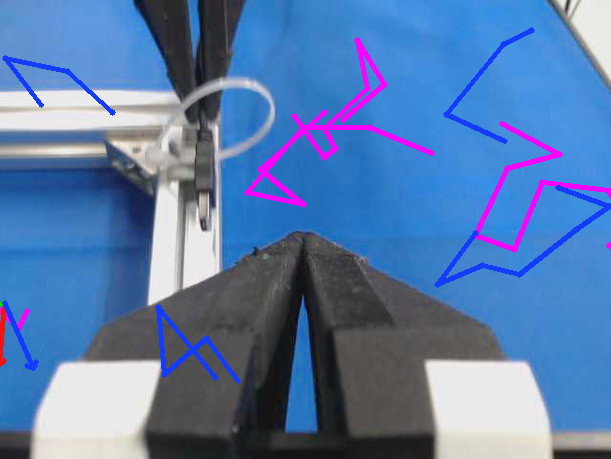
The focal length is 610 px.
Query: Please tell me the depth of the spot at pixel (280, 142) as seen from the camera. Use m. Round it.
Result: 0.35 m.
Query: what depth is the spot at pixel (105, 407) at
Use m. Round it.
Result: 0.06 m.
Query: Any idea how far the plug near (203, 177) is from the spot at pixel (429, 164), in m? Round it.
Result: 0.15 m.
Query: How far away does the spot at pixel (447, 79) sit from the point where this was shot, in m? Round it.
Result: 0.40 m.
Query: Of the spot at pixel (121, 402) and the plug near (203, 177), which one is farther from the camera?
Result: The plug near (203, 177).
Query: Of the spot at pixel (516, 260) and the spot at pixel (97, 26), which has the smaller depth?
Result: The spot at pixel (516, 260).
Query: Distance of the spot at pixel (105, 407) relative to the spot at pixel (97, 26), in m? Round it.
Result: 0.40 m.
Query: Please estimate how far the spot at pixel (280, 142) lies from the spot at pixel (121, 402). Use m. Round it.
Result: 0.29 m.
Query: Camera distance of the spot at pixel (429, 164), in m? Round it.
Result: 0.35 m.
